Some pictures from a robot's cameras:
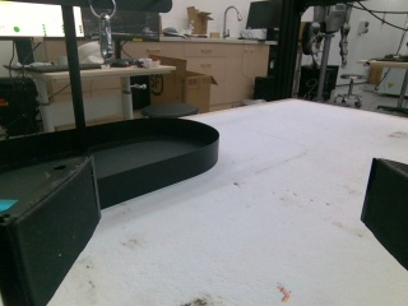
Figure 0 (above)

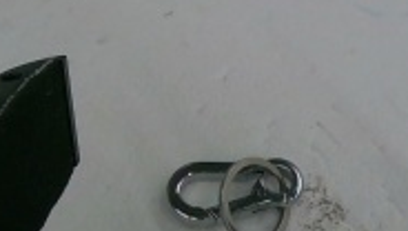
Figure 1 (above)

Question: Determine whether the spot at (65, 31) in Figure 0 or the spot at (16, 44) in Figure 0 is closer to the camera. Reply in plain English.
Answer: Pretty sure it's the spot at (65, 31) in Figure 0.

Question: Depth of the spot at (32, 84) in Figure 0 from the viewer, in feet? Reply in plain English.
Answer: Maybe 8 ft.

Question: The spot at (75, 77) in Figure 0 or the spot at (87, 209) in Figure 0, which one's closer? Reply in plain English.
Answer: Closer: the spot at (87, 209) in Figure 0

